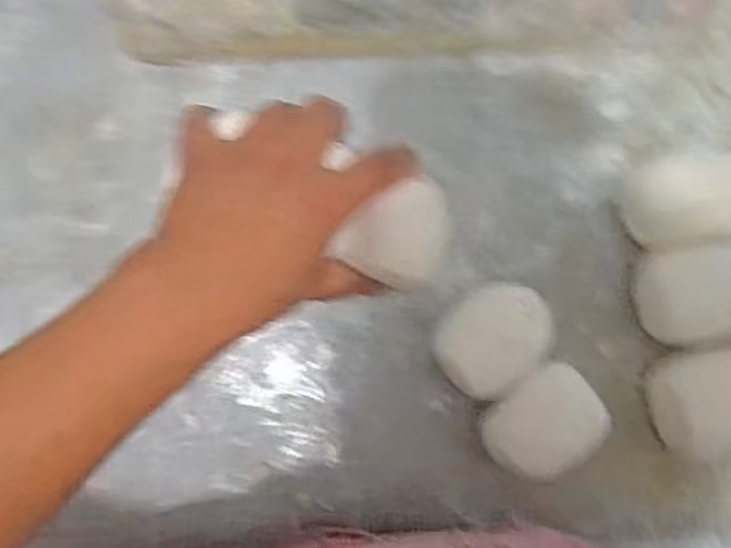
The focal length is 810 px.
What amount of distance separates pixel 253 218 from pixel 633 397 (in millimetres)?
229

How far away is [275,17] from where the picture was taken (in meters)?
0.431

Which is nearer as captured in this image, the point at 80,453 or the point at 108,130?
the point at 80,453

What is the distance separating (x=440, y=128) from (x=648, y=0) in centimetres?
13.0

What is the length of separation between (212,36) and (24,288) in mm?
171

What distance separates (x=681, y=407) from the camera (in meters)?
0.437

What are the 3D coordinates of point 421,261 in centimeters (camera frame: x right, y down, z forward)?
(3.0, -0.7, 42.5)

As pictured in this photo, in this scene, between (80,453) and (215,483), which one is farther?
(215,483)

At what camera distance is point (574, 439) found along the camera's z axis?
393 millimetres

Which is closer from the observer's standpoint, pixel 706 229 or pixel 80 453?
pixel 80 453

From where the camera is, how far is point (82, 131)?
0.452 meters

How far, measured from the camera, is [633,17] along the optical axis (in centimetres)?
43.6

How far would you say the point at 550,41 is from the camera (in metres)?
0.439

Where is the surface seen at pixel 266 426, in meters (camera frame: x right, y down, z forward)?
(-0.053, 0.083, 0.442)

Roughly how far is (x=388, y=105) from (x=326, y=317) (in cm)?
12.2

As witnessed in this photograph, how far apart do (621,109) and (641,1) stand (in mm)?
59

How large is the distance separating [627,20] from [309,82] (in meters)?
0.177

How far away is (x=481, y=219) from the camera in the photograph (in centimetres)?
45.1

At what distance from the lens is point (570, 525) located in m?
0.444

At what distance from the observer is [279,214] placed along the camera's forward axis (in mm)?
377

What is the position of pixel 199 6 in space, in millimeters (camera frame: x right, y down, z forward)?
(-86, -140, 426)
